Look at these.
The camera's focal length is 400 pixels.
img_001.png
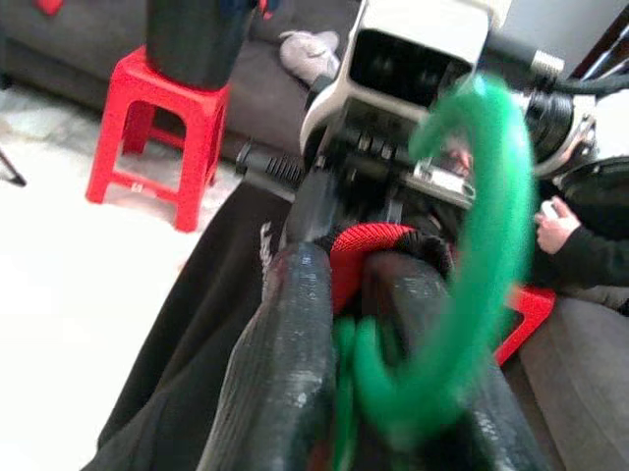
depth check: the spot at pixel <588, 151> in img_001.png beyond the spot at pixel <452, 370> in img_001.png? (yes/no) yes
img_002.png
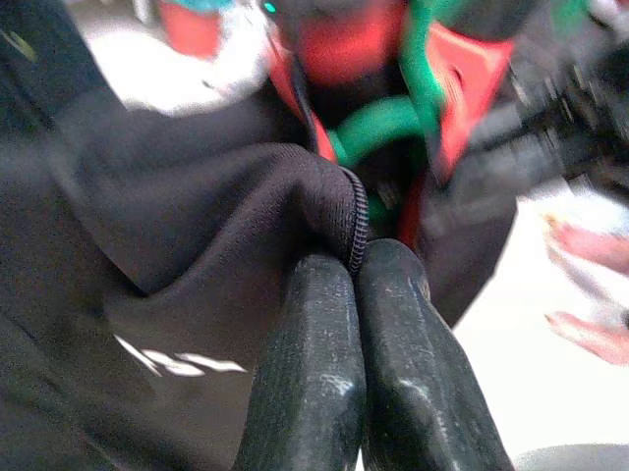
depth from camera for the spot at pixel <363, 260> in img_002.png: ~80 mm
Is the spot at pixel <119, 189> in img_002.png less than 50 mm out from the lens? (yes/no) no
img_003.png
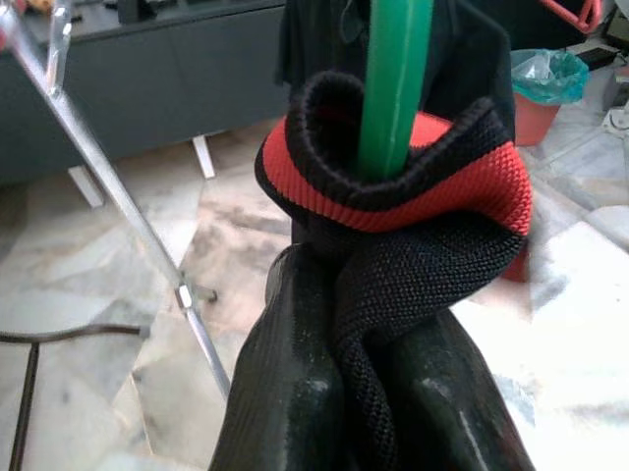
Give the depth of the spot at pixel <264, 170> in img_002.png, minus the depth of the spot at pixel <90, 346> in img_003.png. -857 mm
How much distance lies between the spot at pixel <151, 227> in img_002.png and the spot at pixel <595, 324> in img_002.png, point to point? ~1206 mm
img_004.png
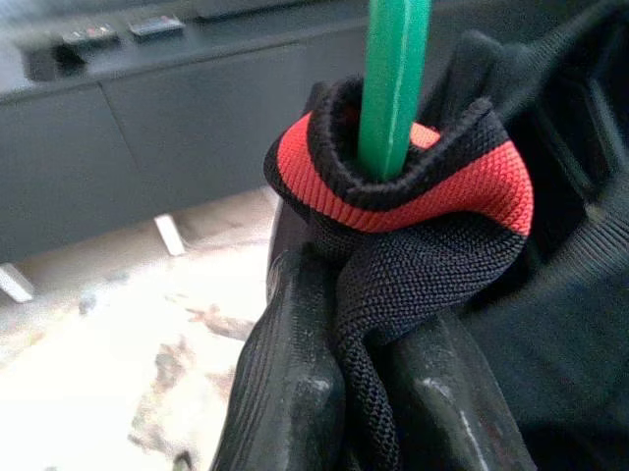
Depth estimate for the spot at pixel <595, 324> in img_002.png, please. ~1017 mm
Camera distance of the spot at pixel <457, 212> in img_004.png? ~62 mm
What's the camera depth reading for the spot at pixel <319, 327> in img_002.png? ~60 mm
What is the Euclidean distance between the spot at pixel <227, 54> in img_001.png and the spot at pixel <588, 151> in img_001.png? ~941 mm
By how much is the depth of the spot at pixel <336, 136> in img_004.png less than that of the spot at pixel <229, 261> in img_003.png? 1045 mm
